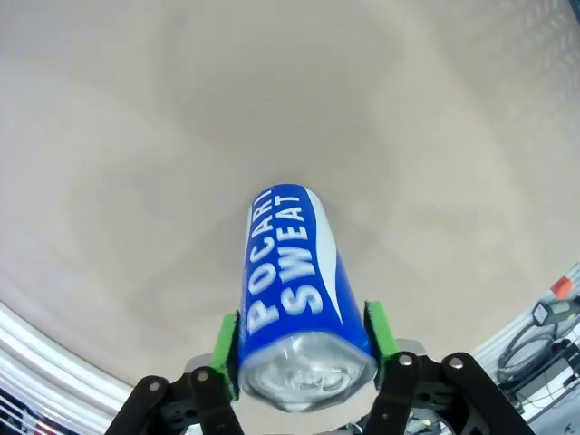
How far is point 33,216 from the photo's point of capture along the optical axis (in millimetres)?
201

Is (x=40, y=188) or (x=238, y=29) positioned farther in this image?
(x=40, y=188)

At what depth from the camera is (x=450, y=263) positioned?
0.261 metres

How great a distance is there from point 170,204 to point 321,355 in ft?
0.490

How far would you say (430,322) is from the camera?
0.300 m

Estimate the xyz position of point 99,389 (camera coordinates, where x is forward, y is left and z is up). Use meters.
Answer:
(0.312, 0.230, -0.199)

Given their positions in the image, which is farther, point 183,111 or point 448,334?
point 448,334

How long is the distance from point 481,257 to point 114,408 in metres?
0.458

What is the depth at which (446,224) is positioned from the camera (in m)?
0.239

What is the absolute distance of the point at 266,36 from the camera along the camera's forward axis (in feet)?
0.533

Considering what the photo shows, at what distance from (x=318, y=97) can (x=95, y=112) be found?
13.8cm

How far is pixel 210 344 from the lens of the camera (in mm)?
286

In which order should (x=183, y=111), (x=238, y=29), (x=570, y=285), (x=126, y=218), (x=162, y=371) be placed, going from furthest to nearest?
(x=570, y=285) → (x=162, y=371) → (x=126, y=218) → (x=183, y=111) → (x=238, y=29)

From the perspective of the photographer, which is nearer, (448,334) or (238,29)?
(238,29)

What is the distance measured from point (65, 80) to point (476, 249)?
13.30 inches

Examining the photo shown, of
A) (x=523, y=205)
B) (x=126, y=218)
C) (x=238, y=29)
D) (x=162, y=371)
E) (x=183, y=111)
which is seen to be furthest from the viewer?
(x=162, y=371)

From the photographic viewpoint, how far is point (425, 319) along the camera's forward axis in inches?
11.68

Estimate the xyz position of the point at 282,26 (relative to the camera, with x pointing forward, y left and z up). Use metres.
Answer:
(0.160, 0.005, 0.108)

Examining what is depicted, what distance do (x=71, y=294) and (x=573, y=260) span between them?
53.6 cm

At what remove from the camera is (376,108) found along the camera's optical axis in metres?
0.189

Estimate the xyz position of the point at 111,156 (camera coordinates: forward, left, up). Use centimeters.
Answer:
(18.8, 11.5, 4.3)

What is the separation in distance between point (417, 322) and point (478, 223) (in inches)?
4.55

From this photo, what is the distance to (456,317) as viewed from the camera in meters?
0.303
